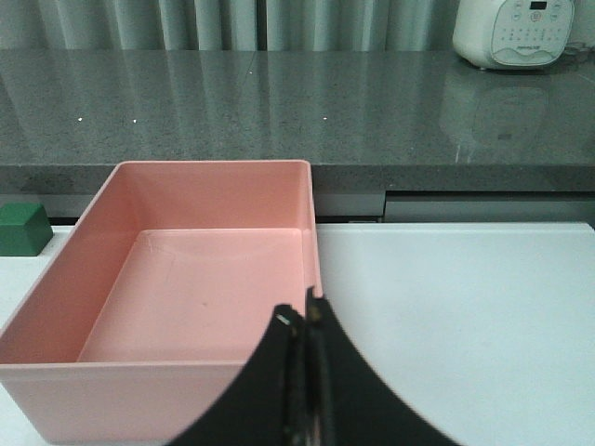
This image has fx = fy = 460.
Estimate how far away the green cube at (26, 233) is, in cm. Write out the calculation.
True size ≈ 6.7 cm
Edges: (26, 203), (26, 255)
Size in the image = 255 - 203 = 52 px
Depth = focal length × true size / size in the image = 460 × 6.7 / 52 = 59.3 cm
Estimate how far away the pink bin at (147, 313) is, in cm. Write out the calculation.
True size ≈ 36.7 cm
Edges: (30, 419), (288, 161)
Size in the image = √((288 - 30)² + (419 - 161)²) = 365 px
Depth = focal length × true size / size in the image = 460 × 36.7 / 365 = 46.3 cm
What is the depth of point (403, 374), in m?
0.426
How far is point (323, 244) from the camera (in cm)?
59.7
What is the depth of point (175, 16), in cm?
109.8
